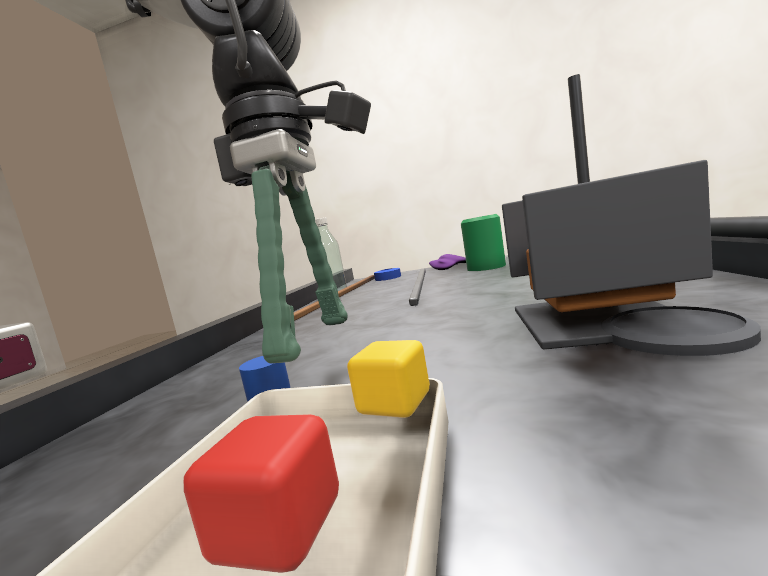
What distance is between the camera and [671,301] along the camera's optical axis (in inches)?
14.59

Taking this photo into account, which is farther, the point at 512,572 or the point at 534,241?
the point at 534,241

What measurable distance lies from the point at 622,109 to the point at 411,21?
170.8cm

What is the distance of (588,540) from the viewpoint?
0.13 meters

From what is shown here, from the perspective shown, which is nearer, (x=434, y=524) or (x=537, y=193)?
(x=434, y=524)

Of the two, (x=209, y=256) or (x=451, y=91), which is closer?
(x=451, y=91)

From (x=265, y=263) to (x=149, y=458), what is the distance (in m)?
0.16

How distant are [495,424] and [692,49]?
3437 millimetres

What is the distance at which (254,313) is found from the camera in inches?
24.04

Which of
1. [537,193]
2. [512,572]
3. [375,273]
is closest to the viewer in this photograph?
[512,572]

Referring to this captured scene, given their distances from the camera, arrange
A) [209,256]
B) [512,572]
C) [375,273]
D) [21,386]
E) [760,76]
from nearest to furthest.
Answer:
[512,572]
[375,273]
[760,76]
[209,256]
[21,386]

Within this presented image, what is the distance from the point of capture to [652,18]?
7.833 feet

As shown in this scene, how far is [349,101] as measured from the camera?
0.24 metres

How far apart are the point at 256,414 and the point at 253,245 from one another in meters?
3.29

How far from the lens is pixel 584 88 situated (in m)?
2.54

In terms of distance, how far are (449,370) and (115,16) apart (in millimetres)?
4436

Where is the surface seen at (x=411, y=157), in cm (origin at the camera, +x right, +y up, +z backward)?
(22.7, 107.6, -285.9)

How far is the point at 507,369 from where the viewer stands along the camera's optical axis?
0.914 feet

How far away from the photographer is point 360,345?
416 millimetres

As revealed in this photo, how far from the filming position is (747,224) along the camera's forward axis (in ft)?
1.41

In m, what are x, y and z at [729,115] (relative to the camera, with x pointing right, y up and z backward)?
(2.387, 1.192, -2.397)

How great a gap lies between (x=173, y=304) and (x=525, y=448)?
406.7cm

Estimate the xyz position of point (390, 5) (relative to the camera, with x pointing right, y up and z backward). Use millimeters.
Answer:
(50, 2193, -2693)
